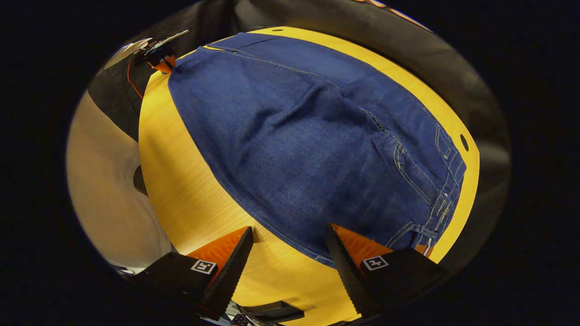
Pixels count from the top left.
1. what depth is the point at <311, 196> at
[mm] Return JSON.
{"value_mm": 150}
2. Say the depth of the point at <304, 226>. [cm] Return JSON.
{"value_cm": 14.2}
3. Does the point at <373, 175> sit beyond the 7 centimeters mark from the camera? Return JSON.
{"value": true}
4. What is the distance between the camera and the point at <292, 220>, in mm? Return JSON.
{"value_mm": 144}
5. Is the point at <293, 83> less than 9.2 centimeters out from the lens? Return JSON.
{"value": false}
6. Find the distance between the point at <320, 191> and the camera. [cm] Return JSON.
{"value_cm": 15.1}
